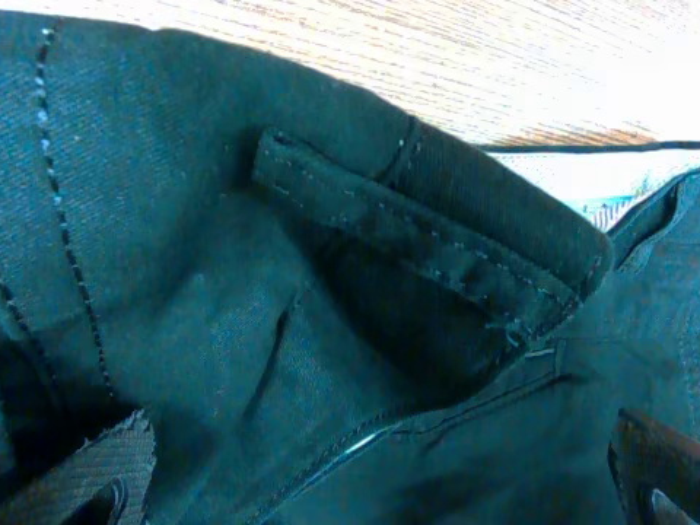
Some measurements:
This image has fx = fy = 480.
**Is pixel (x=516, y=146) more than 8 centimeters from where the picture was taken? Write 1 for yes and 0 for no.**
1

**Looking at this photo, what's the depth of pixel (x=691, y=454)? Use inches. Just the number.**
2.7

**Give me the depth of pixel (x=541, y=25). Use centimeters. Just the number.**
17.9

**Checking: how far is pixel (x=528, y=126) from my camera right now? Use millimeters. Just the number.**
185

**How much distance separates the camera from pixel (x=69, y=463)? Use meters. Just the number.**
0.074

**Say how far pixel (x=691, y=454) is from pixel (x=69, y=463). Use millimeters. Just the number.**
95

